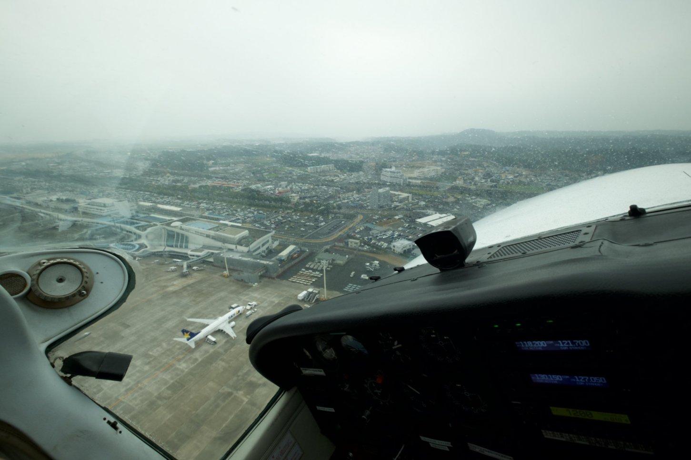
**Question:** Sanity check: how long is the avionics radio display near (569, 380) really in cm? Reply in plain English.
**Answer:** Approximately 10.8 cm.

**Question:** Tell me how far into the scene the avionics radio display near (569, 380) sits, measured from the camera. Use cm. Reply in plain English.
**Answer:** 48.4 cm, roughly.

